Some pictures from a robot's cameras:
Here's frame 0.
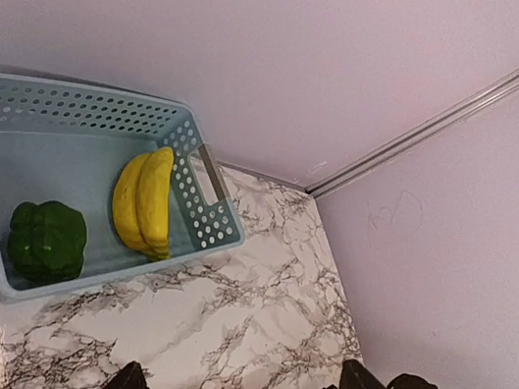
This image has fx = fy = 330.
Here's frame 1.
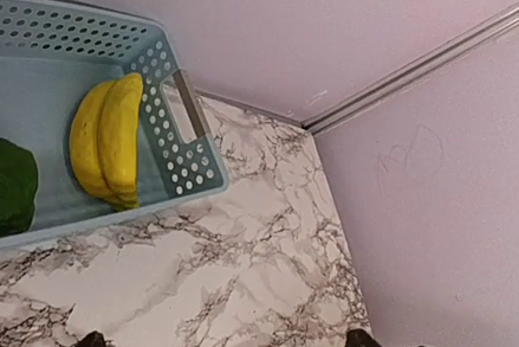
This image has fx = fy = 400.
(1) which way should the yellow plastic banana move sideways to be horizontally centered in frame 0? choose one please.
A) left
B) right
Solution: B
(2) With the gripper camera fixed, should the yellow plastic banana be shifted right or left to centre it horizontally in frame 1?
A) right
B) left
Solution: A
